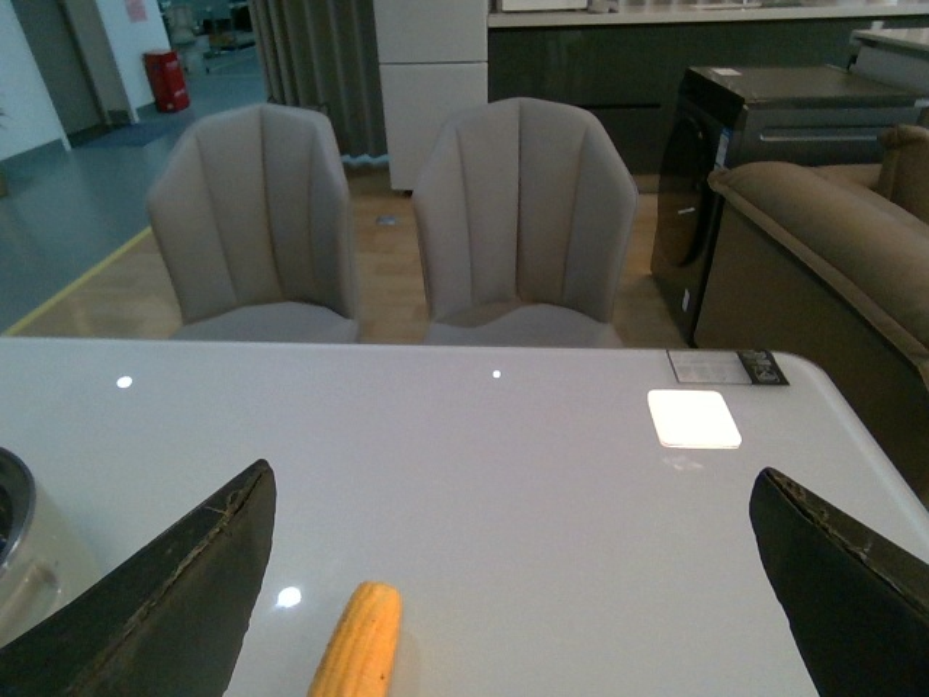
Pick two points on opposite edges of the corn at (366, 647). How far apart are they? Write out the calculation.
True span ≈ 4.3 cm
Edge pixels: (333, 635), (393, 657)
Span in pixels = √((393 - 333)² + (657 - 635)²) = 64 px
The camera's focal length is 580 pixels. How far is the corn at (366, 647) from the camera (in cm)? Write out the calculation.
Depth = focal length · true span / span in pixels = 580 · 4.3 / 64 = 39.0 cm
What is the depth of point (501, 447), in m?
0.62
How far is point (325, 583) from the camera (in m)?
0.47
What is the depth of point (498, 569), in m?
0.49
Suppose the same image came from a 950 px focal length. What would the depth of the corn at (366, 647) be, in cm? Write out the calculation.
Depth = focal length · true span / span in pixels = 950 · 4.3 / 64 = 63.8 cm
